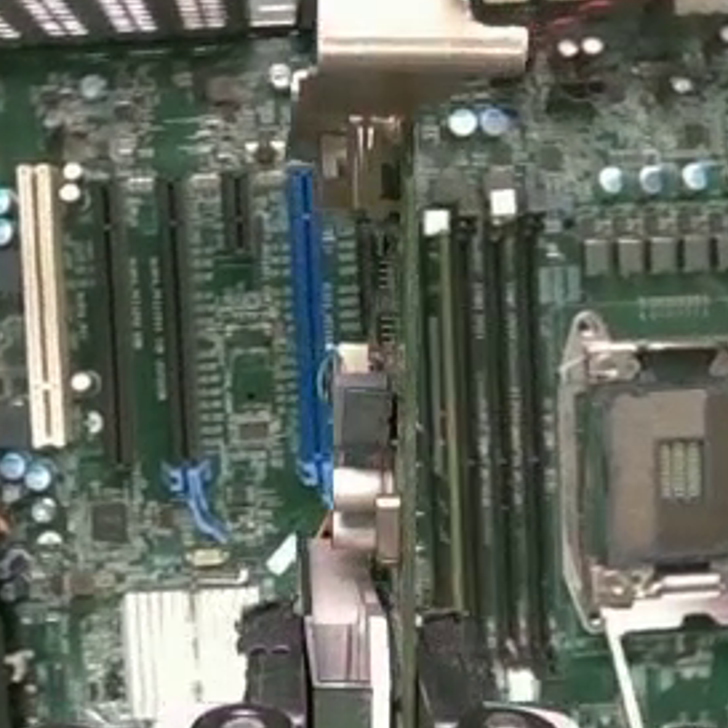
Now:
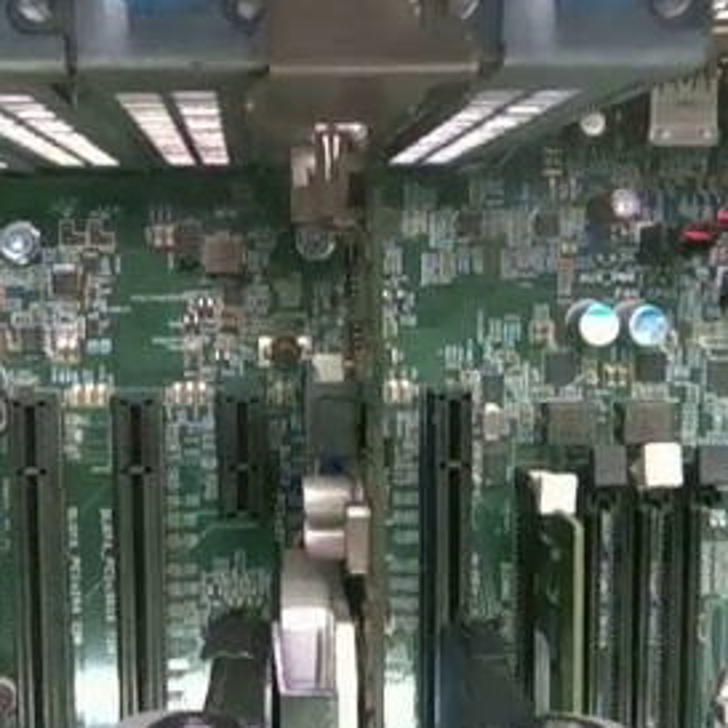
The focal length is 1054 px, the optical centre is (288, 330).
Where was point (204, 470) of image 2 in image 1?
[215, 231]
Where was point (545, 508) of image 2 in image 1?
[428, 231]
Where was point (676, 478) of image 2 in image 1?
[512, 209]
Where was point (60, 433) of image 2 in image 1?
[123, 208]
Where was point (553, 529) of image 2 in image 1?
[435, 246]
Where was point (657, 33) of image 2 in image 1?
out of view
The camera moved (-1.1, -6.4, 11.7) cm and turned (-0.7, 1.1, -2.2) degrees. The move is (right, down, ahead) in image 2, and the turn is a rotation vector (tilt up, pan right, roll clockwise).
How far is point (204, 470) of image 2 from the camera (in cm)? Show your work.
Match in image 1: (215, 231)
Lens distortion: small
Corrected for the turn = (215, 231) rotated by (0.7, -1.1, 2.2) degrees = (199, 215)
Shift in y = 215 - 470 = -255 px
Pixels from centre = 215 - 330 = -115 px
Depth = (focal length * move down - pixels from centre * move ahead) / shift = (1054 * (-6.4) - (-115) * 11.7) / (-255) = (-6745.6 - (-1345.5)) / (-255) = -5400.1 / (-255) = 21.2 cm
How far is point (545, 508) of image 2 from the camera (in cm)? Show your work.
Match in image 1: (428, 231)
Lens distortion: small
Corrected for the turn = (428, 231) rotated by (0.7, -1.1, 2.2) degrees = (412, 223)
Shift in y = 223 - 508 = -285 px
Pixels from centre = 223 - 330 = -107 px
Depth = (focal length * move down - pixels from centre * move ahead) / shift = (1054 * (-6.4) - (-107) * 11.7) / (-285) = (-6745.6 - (-1251.9)) / (-285) = -5493.7 / (-285) = 19.3 cm
